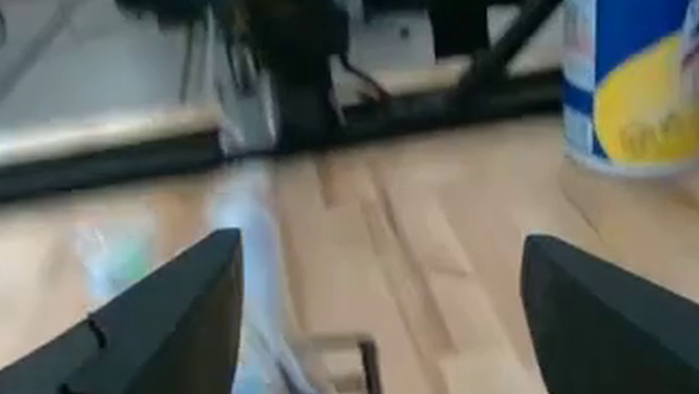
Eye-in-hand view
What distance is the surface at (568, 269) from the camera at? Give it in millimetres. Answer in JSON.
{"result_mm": 92}
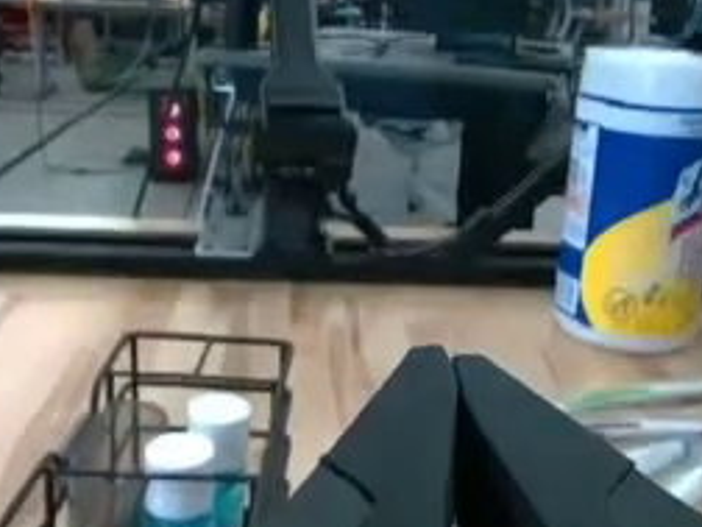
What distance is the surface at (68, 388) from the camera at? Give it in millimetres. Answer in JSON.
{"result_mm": 577}
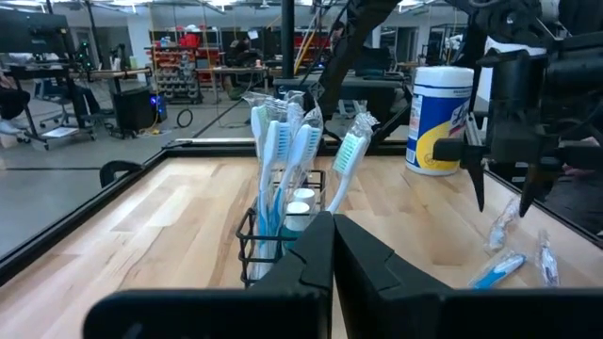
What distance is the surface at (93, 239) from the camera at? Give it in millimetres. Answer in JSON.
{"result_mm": 454}
